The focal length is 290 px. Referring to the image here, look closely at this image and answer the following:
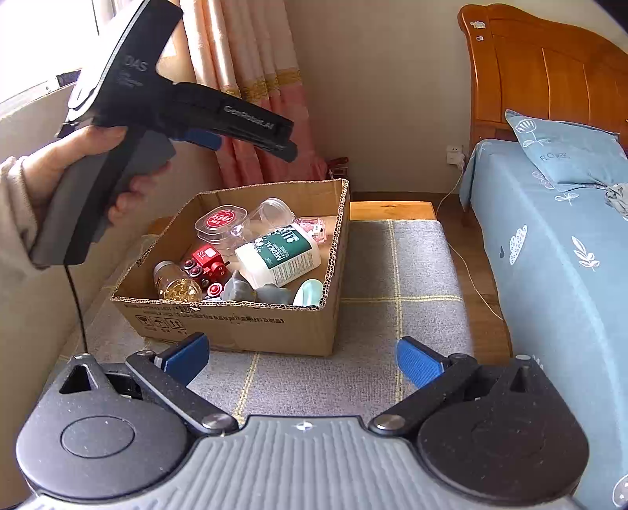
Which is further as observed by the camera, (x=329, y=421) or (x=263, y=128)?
(x=263, y=128)

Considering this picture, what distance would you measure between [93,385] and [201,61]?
2.469ft

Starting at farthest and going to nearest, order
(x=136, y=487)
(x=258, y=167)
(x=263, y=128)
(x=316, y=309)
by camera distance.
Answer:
(x=258, y=167) > (x=316, y=309) > (x=263, y=128) > (x=136, y=487)

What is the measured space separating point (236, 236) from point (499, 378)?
14.15 inches

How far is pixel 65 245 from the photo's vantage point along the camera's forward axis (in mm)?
141

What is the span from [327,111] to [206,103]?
1.244 metres

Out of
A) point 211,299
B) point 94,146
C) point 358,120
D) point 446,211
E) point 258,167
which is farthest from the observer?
point 446,211

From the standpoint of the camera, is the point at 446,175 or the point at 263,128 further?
the point at 446,175

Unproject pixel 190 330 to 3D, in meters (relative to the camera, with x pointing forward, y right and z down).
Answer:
(0.292, -0.124, 0.066)

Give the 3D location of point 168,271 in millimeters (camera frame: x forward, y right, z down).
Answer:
(330, -167, 3)

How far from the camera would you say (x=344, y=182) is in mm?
406

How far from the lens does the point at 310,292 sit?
0.911ft

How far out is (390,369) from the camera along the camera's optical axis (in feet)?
0.860

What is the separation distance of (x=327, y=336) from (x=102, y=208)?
8.36 inches

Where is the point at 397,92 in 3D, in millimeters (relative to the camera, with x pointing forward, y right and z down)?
(1084, 411, -784)

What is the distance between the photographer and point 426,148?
4.042ft

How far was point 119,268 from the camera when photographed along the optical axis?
0.467 m

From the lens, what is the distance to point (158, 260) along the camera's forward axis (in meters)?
0.373

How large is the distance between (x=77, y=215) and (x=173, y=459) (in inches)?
6.58

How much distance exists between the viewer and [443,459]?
0.041 m

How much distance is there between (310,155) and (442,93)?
684 mm

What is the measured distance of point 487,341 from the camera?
78.1 centimetres

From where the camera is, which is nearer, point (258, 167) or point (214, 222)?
point (214, 222)
